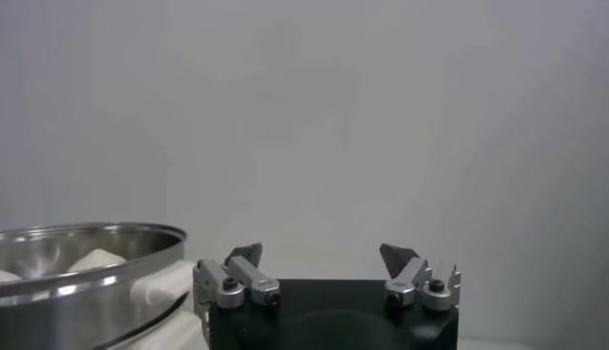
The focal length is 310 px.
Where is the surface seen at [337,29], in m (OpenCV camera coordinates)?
(0.057, -0.286, 0.607)

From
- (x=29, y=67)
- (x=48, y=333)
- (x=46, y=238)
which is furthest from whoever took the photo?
(x=29, y=67)

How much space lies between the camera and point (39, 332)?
0.789 ft

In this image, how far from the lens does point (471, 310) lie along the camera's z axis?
569mm

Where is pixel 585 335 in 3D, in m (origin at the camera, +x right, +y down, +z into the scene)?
(0.483, 0.276, 0.540)

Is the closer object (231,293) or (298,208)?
(231,293)

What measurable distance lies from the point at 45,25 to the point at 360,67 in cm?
74.5

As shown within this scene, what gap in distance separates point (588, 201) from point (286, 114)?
56.0 cm

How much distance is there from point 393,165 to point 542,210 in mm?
267

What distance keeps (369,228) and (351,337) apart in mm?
493

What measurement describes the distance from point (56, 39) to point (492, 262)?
1.052 meters

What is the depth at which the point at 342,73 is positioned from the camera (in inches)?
23.99

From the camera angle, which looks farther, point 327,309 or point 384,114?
point 384,114

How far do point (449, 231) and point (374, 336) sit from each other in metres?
0.509

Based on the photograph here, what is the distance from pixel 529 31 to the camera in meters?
0.533

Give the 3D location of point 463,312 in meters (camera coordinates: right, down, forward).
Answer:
(0.288, 0.251, 0.571)

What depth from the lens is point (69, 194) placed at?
0.735 metres

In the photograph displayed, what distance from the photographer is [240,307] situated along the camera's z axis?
0.461 ft

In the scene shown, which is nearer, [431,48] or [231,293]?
[231,293]

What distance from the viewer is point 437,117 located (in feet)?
1.874

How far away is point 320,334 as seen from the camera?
0.403 ft

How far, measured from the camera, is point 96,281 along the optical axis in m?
0.266

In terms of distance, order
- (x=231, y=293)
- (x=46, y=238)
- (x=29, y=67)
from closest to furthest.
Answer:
(x=231, y=293) < (x=46, y=238) < (x=29, y=67)
